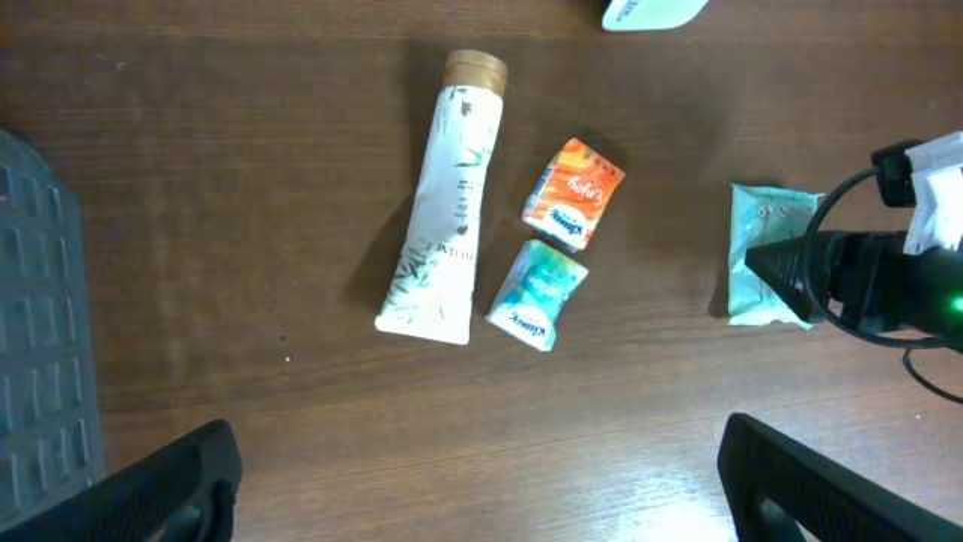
Question: How far are you from the packet at (543, 279)? Measure from the fingertips.
A. 27.5 cm
B. 8.0 cm
C. 14.8 cm
Answer: A

Question: the pale green toilet tissue pack less than 61 cm from the end effector fingertips
A. No
B. Yes
Answer: B

Question: Find the left/right offset of the grey bin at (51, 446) relative to the tips of the gripper.
A. 23.4 cm to the left
B. 23.4 cm to the right
Answer: A

Question: Based on the wrist camera image, which vertical direction must the end effector shift to point directly at the grey bin?
A. down
B. up
Answer: A

